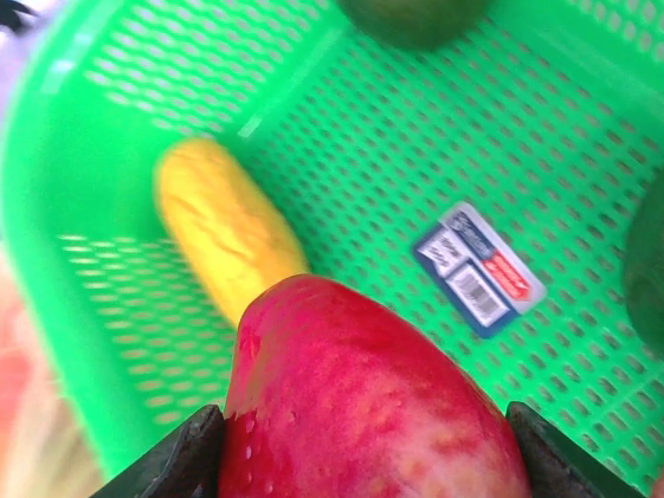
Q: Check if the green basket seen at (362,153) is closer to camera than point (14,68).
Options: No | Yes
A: Yes
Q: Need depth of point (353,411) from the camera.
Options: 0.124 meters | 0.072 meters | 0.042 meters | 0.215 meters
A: 0.072 meters
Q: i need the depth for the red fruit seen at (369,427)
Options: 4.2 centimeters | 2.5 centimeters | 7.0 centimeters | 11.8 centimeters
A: 7.0 centimeters
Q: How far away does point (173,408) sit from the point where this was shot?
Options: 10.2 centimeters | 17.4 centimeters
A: 17.4 centimeters
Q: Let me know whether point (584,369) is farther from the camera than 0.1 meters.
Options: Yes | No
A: Yes
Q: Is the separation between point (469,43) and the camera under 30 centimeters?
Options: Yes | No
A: Yes
